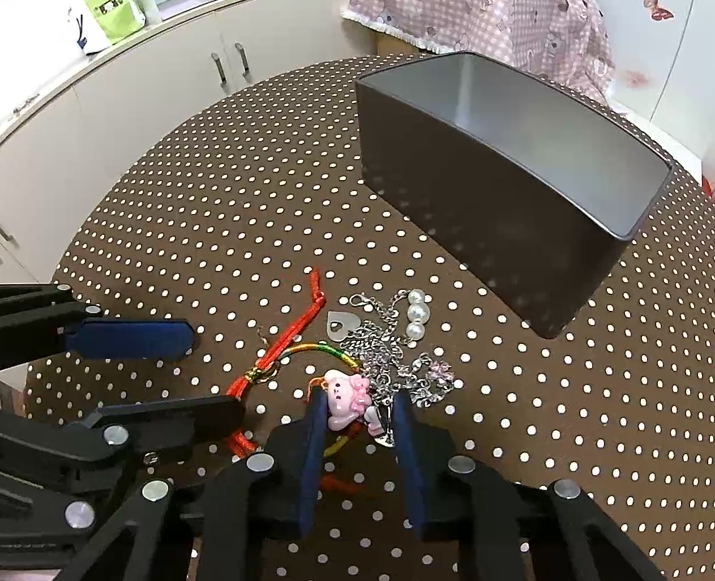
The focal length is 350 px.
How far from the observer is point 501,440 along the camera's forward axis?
119mm

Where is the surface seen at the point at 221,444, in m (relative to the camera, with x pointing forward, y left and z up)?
(0.126, 0.056, -0.063)

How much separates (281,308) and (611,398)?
16.0 centimetres

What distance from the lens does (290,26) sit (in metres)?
0.760

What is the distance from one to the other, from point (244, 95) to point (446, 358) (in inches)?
12.71

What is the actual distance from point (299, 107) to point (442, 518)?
309 mm

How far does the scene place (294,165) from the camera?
0.224 meters

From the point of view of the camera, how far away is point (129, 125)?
0.656m

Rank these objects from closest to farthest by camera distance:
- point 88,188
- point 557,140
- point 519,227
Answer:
point 519,227 → point 557,140 → point 88,188

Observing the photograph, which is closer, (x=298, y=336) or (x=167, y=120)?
(x=298, y=336)

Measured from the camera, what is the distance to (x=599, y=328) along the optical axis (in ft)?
0.464

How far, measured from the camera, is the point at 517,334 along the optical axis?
14.4 cm

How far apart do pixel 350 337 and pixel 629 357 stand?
0.138 m

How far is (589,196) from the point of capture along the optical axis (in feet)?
0.558

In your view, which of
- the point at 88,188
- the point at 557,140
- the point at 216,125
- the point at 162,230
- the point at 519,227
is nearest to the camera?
the point at 519,227

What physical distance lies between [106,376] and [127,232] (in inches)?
4.29

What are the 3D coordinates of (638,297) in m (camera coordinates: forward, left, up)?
(0.149, -0.157, -0.001)

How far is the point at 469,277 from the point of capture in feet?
0.537

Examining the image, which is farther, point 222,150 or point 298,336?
point 222,150

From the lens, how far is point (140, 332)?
0.127 m

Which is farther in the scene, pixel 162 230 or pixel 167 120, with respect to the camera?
pixel 167 120

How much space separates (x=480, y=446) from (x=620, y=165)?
6.31 inches

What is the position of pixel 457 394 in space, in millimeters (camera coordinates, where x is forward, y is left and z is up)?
(132, -40, -41)
